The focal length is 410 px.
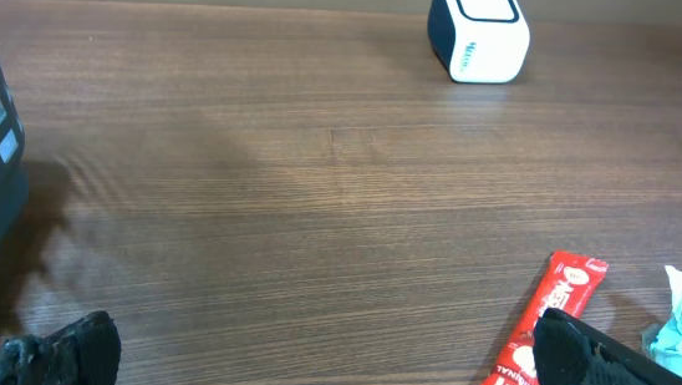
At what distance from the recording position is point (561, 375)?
0.082m

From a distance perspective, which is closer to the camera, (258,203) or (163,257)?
(163,257)

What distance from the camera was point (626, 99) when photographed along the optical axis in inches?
19.28

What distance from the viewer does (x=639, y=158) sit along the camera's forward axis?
1.324 ft

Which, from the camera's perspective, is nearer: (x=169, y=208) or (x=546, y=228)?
(x=169, y=208)

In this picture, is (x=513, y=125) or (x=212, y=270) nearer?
(x=212, y=270)

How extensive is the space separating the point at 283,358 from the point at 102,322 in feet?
0.501

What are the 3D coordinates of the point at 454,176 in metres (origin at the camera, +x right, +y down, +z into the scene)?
(0.098, -0.014, 0.351)

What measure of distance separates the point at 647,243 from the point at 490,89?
0.226 meters

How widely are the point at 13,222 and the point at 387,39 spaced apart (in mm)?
444

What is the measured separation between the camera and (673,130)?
451mm

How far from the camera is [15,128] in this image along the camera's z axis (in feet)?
0.810

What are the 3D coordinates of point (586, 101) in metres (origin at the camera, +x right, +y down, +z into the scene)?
(0.285, -0.106, 0.473)

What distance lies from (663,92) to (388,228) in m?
0.452

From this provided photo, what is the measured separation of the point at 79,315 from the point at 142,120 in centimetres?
18.9

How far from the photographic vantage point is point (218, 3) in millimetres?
549

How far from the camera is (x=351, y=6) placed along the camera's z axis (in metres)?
0.582

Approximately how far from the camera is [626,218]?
13.37 inches

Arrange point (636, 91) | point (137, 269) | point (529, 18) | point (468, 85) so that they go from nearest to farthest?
1. point (137, 269)
2. point (468, 85)
3. point (636, 91)
4. point (529, 18)

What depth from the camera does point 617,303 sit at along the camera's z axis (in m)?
0.278

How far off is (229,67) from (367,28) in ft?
0.690

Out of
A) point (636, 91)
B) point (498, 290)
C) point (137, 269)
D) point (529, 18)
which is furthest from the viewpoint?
point (529, 18)

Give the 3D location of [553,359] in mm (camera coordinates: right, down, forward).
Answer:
(44, 35, 85)
